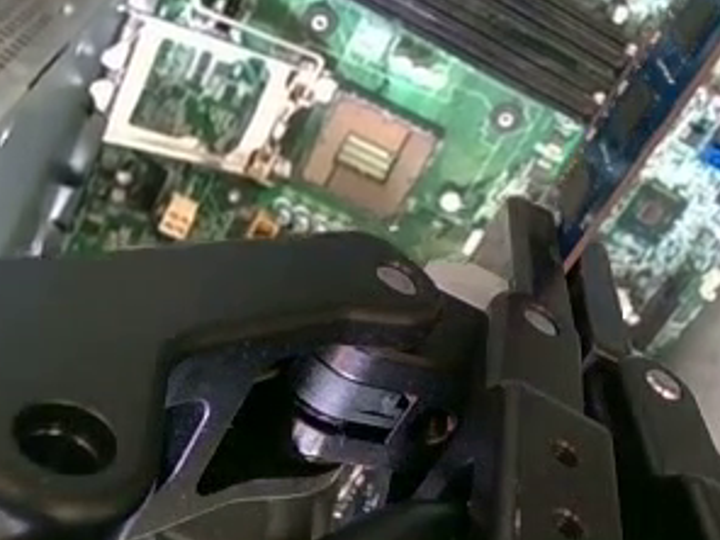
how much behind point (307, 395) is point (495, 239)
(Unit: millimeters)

Roughly 41 mm.

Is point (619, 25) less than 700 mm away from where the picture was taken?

Yes.

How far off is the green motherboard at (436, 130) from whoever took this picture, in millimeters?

Roughly 354 mm.

